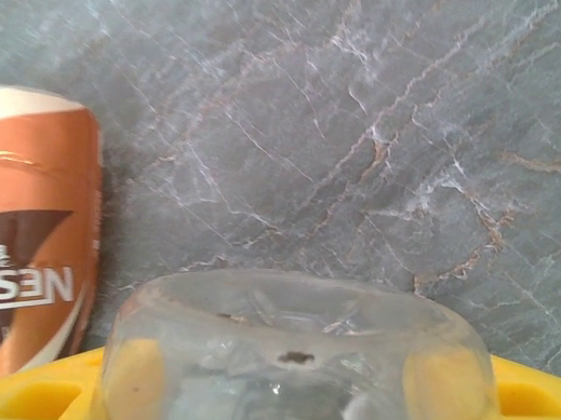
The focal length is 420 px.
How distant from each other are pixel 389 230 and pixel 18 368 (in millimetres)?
131

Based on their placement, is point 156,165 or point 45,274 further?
point 156,165

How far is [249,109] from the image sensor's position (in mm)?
176

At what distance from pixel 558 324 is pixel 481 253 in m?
0.029

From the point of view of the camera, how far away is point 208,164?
0.578 feet

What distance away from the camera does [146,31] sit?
20.4 centimetres

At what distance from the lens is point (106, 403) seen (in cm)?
6.8

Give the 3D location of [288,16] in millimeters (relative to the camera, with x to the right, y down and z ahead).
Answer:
(3, -84, 181)

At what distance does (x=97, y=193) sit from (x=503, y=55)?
0.526ft

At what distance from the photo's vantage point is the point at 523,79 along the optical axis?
5.70 inches

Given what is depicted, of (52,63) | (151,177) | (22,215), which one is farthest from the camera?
(52,63)

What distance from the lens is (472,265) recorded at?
13.7cm

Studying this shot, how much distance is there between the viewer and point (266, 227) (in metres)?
0.162

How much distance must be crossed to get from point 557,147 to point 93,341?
7.36 inches

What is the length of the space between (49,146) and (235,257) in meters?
0.077

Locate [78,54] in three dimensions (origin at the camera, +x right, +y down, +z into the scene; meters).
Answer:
(-0.105, -0.081, 0.216)

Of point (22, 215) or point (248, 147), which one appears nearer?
point (22, 215)

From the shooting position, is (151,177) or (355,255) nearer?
(355,255)

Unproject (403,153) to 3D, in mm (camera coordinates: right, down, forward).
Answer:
(44, -20, 152)

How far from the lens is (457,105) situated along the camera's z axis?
0.491ft

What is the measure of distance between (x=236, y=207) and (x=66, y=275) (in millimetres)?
65

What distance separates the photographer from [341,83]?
16.6cm

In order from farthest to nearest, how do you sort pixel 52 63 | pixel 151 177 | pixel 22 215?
pixel 52 63
pixel 151 177
pixel 22 215
